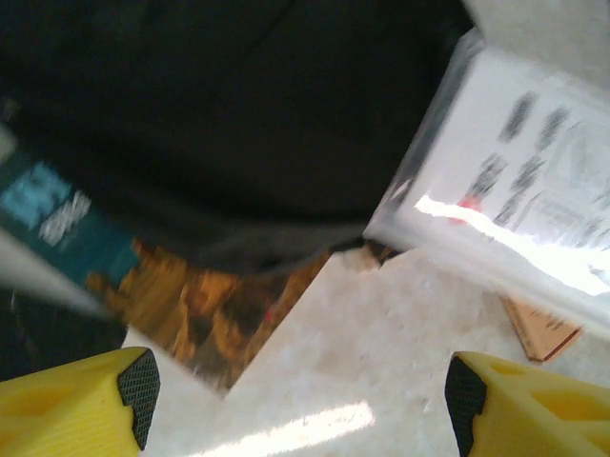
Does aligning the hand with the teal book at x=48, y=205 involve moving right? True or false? False.
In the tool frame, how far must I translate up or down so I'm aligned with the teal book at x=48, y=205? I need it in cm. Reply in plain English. The TCP, moving up or down in the tool frame to center on the teal book at x=48, y=205, needs to go 2.2 cm down.
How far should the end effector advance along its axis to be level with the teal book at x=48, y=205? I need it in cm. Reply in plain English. For the fingertips to be even with the teal book at x=48, y=205, the arm must advance 16.2 cm.
